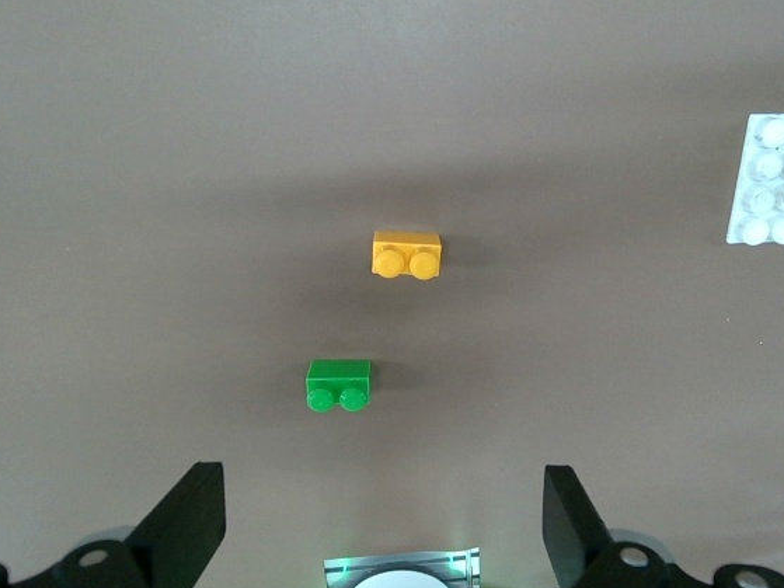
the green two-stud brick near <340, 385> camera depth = 543 mm
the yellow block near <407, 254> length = 62 mm
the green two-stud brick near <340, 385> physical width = 64 mm
